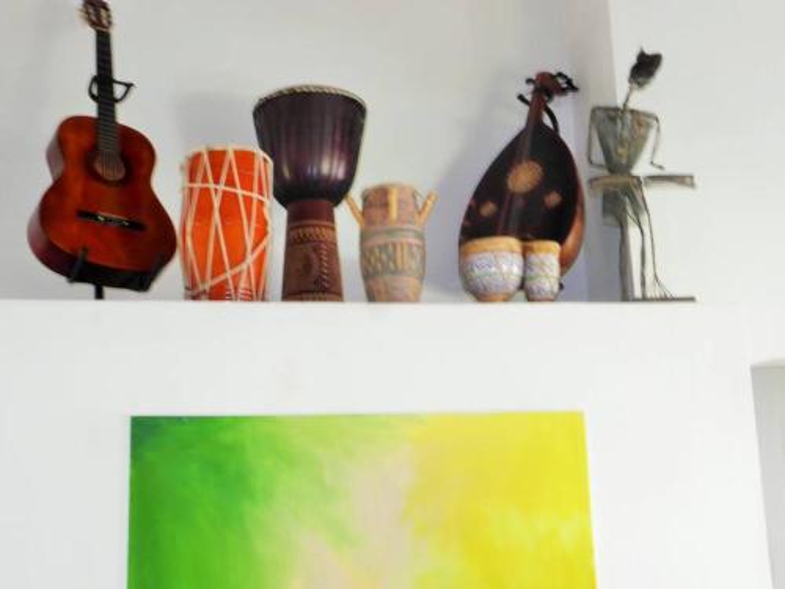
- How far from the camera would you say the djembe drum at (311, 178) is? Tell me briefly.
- The depth is 3.80m.
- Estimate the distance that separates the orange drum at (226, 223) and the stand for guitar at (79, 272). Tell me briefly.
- I'd say 0.41m.
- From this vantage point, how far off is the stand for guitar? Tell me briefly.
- It's 3.59m away.
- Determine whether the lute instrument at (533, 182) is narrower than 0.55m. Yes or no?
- yes
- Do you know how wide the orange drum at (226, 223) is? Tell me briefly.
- Somewhere near 0.24m.
